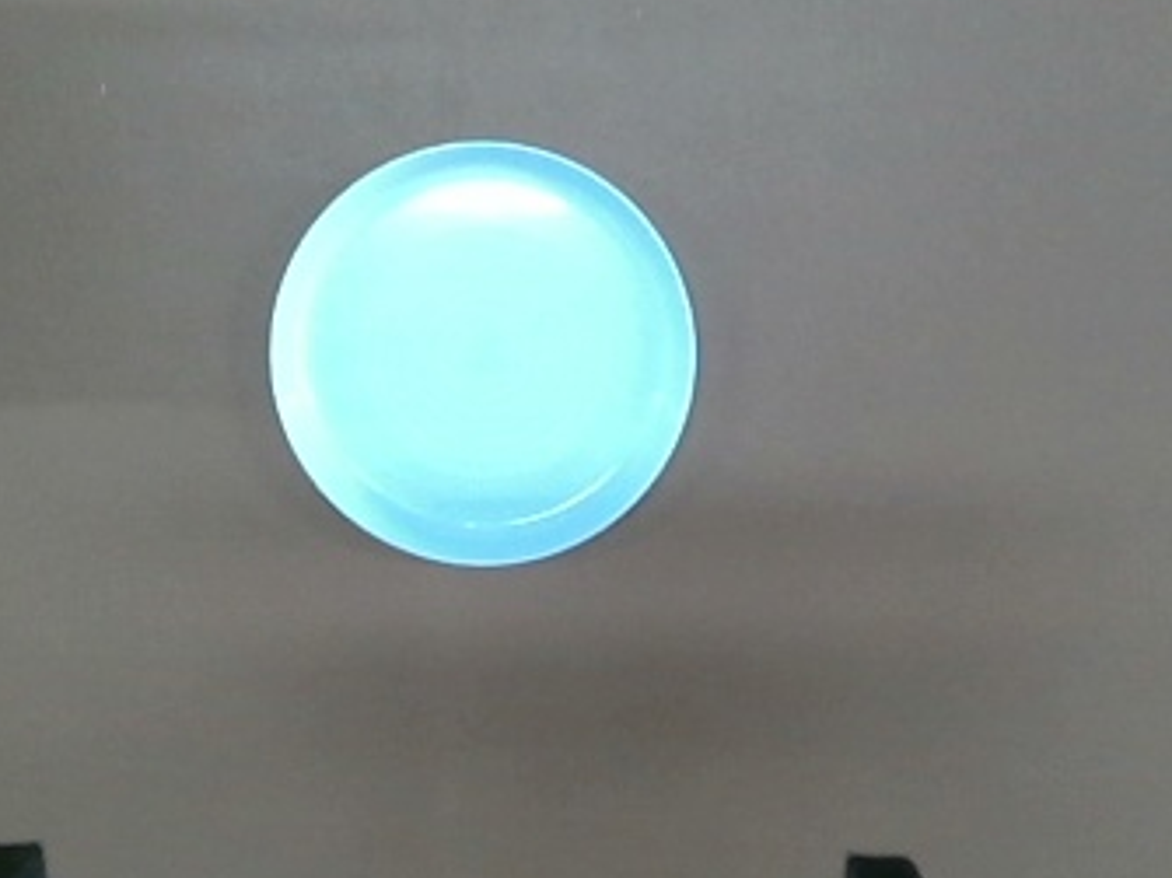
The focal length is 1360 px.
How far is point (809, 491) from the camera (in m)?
0.604
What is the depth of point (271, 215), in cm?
59.5
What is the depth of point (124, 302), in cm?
60.1
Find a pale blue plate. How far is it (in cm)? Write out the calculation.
Position in the image: (481, 306)
Opposite edges: (271, 355), (694, 355)
Span in the image = 694 - 271 = 423 px
Actual span ≈ 18.4 cm
Depth = focal length · actual span / span in the image = 1360 · 18.4 / 423 = 59.2 cm
